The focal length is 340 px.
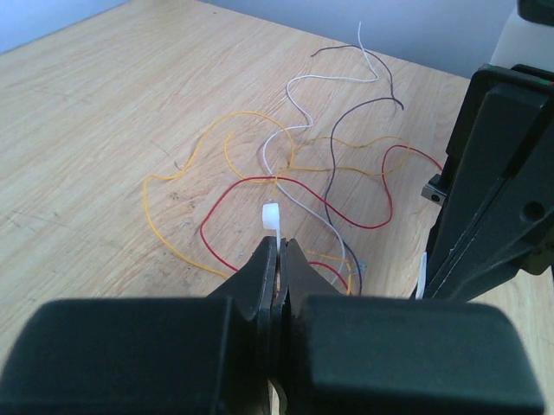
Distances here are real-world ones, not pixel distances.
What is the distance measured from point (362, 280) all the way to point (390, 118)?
0.262 meters

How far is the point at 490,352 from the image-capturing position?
3.1cm

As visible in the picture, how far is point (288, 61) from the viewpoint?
530 millimetres

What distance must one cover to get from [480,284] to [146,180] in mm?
294

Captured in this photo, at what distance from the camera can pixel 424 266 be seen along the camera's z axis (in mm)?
168

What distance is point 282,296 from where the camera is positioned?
8.2 cm

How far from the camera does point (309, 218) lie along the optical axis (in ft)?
1.073

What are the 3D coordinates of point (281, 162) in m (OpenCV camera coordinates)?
(0.005, -0.051, 0.376)

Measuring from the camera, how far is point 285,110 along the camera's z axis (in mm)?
442

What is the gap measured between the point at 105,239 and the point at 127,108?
0.194 m

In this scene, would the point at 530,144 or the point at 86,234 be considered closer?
the point at 530,144

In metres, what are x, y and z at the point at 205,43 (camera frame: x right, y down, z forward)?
(-0.115, -0.265, 0.540)

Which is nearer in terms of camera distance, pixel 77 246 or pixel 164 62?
pixel 77 246

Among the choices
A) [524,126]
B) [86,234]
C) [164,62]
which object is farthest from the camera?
[164,62]

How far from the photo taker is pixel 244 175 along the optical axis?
1.165 ft

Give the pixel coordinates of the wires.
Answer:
(332, 177)

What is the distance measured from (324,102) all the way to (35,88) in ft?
1.200

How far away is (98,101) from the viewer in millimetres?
410
